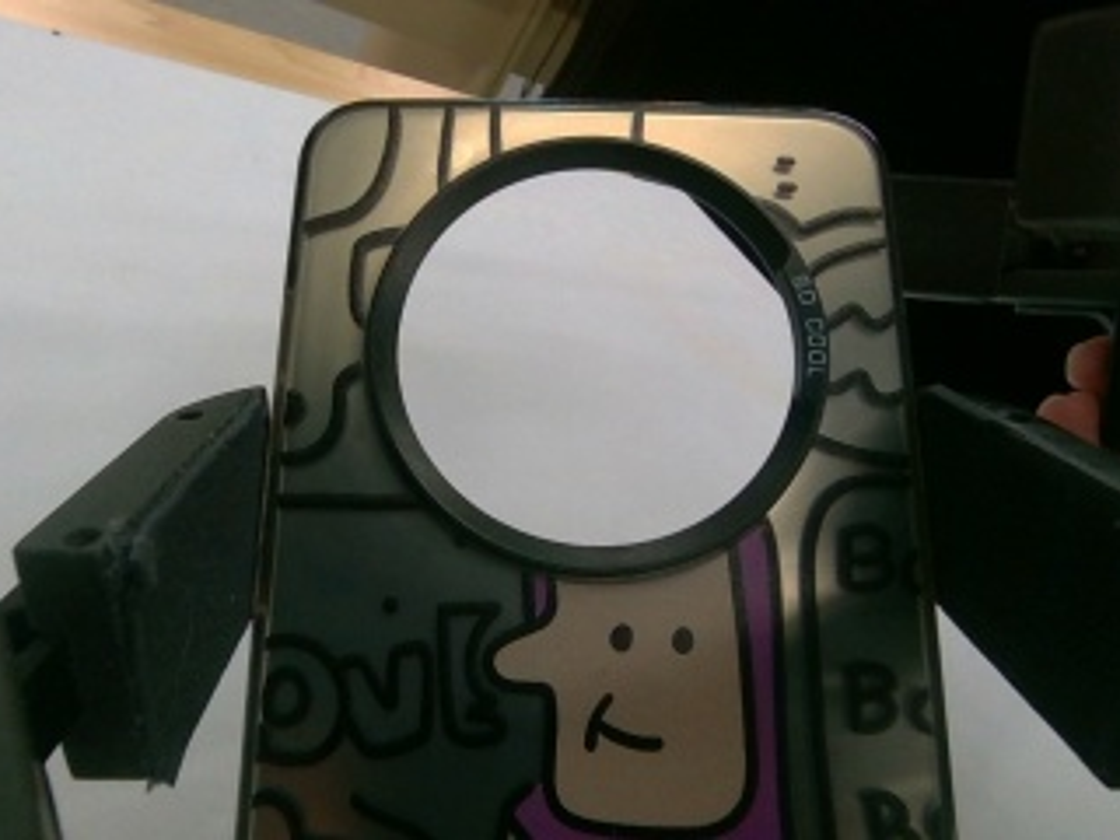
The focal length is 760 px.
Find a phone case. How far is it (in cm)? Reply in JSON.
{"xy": [519, 684], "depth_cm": 7.8}
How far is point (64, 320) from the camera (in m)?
0.193
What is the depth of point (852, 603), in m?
0.079
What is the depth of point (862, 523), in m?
0.081
